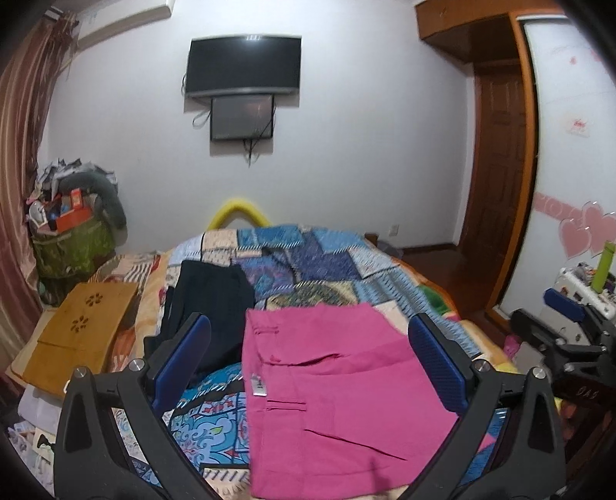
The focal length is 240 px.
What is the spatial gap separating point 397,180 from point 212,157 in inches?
55.65

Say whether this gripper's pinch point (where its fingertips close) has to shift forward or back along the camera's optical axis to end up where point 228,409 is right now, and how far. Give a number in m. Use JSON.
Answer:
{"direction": "forward", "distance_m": 0.106}

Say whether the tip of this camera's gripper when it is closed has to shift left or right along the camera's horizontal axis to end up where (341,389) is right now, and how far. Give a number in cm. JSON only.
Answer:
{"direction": "right", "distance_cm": 4.7}

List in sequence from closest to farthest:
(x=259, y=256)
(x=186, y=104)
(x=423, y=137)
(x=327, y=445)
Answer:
(x=327, y=445) → (x=259, y=256) → (x=186, y=104) → (x=423, y=137)

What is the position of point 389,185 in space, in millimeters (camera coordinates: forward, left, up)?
(1787, -653, 501)

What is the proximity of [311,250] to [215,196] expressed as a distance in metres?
0.972

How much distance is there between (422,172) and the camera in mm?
1815

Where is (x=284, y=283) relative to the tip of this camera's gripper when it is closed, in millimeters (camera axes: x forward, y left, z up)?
(524, 67, -65)

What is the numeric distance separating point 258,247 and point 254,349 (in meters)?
0.502

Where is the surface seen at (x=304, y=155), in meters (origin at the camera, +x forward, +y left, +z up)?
(1.522, 0.030, 0.627)

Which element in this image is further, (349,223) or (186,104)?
(349,223)

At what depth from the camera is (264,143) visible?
4.660 ft

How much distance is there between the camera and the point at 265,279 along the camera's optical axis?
0.738 meters

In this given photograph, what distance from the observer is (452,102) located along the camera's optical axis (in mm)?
1599

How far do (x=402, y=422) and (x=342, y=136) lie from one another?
1.656 meters

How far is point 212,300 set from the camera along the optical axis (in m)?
0.511

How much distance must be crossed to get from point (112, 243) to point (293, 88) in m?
1.666

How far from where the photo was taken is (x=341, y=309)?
0.551 meters

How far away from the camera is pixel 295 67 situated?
3.904 feet

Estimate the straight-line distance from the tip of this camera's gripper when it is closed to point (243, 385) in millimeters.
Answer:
230

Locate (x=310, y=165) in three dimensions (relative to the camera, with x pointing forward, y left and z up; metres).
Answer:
(1.561, -0.014, 0.570)

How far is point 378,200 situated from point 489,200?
111.4cm

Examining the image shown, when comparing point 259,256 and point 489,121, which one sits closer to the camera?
point 259,256

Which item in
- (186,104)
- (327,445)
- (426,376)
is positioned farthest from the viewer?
(186,104)

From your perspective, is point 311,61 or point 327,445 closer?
point 327,445

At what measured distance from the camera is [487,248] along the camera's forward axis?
68.65 inches

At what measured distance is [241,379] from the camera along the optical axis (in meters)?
0.289
